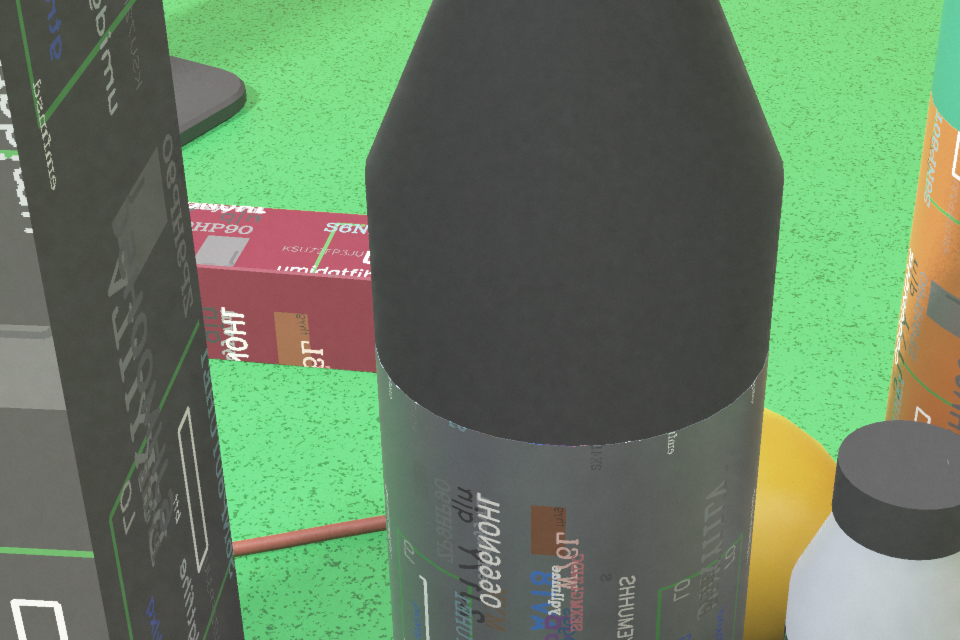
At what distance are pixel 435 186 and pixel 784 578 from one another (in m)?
0.17

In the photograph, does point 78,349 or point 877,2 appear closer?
point 78,349

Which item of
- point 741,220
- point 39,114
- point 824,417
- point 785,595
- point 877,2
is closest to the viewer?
point 39,114

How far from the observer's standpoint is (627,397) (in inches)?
11.11

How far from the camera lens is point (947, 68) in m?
0.39

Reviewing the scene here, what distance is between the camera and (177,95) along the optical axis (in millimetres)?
748

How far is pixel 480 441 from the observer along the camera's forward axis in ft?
0.96

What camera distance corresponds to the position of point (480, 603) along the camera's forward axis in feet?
1.02

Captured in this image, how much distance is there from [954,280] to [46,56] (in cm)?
27.4

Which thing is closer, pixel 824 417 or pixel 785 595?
pixel 785 595

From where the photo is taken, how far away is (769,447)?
41.5 centimetres

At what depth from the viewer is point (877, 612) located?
0.34 m

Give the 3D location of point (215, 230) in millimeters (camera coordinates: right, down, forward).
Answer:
(-94, -32, 582)

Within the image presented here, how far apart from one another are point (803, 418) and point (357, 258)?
0.16 m

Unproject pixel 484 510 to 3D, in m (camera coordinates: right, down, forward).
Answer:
(0.001, 0.035, 0.300)

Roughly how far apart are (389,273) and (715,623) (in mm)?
99

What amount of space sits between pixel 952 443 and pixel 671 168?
111 millimetres

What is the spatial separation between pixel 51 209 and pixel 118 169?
25 millimetres

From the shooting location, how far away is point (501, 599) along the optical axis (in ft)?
1.01

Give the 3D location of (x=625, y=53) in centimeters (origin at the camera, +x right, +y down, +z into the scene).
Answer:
(2.3, -4.3, 26.3)

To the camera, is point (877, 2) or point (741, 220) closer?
point (741, 220)

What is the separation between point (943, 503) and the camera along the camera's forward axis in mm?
325

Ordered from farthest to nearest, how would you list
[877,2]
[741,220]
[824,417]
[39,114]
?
1. [877,2]
2. [824,417]
3. [741,220]
4. [39,114]
